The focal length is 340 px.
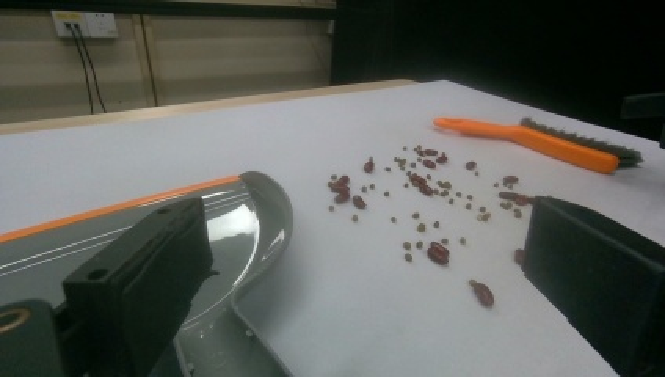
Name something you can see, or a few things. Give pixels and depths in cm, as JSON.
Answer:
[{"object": "dustpan", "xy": [237, 228], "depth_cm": 23.7}]

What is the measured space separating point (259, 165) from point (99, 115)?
0.878ft

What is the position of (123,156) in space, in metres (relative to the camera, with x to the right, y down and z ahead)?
(-0.193, -0.030, 0.311)

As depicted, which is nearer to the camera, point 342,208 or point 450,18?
point 342,208

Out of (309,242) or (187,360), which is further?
(309,242)

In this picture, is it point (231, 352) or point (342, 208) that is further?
point (342, 208)

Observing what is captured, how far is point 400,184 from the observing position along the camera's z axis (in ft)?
1.031

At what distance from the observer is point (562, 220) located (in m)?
0.078

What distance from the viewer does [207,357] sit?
0.514 feet

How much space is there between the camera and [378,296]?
0.199m

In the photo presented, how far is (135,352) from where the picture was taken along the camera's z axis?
62mm

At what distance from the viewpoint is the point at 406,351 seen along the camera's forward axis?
170mm

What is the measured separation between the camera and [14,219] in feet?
0.738

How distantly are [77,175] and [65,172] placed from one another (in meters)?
0.013

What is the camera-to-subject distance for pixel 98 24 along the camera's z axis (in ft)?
3.736

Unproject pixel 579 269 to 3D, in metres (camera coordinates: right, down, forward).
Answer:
(0.054, 0.017, 0.073)

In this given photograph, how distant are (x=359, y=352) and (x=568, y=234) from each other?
12.2cm

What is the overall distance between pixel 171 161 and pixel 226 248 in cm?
14.0
